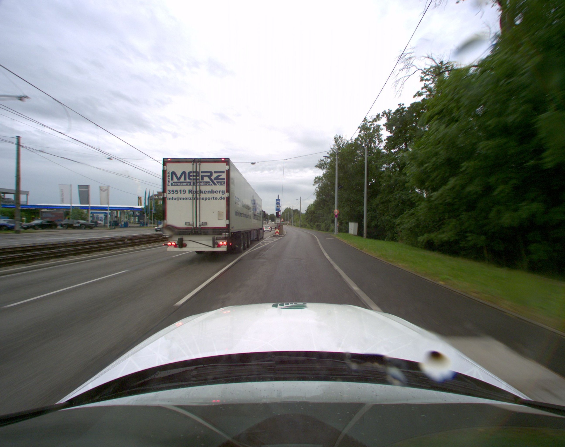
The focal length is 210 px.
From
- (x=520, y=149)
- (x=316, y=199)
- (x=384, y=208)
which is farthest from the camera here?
(x=316, y=199)

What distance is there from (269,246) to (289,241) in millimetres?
3990

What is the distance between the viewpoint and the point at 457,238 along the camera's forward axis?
8822 mm

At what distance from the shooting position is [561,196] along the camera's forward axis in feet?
20.0

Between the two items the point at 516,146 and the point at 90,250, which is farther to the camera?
the point at 90,250

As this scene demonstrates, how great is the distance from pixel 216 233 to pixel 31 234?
1324 inches

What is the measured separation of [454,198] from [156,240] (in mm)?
21520

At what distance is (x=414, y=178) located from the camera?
1029 cm

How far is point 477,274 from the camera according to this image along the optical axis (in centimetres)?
580

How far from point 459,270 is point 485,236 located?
4.90 m

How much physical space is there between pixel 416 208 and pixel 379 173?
1457cm

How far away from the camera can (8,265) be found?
25.6 feet

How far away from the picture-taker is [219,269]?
719 centimetres

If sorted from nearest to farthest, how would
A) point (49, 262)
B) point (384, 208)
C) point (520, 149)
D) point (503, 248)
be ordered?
point (520, 149) → point (49, 262) → point (503, 248) → point (384, 208)

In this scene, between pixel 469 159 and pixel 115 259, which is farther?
pixel 115 259

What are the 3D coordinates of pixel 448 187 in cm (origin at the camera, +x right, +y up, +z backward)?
(591, 124, -774)

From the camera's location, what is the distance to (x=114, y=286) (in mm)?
5312

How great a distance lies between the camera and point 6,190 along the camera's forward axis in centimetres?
7289

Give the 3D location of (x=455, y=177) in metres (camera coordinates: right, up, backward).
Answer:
(6.27, 1.64, -7.83)

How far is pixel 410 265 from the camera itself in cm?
697

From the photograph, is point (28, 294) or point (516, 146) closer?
point (28, 294)

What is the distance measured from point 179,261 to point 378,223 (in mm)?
23595

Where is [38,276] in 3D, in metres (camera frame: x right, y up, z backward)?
(-7.57, -1.63, -6.44)
